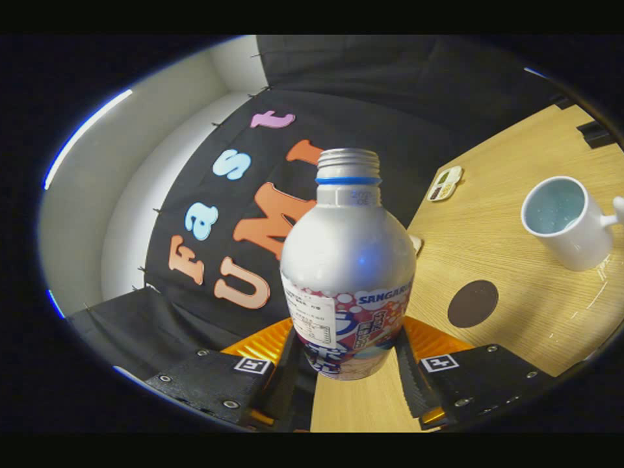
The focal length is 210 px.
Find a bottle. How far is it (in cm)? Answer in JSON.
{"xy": [346, 260], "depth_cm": 7.8}
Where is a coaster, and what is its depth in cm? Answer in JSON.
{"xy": [472, 303], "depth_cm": 21.1}
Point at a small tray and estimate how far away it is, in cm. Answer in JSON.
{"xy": [445, 183], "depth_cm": 47.5}
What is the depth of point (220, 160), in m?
0.74
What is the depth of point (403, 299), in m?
0.09
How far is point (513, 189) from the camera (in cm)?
21.2
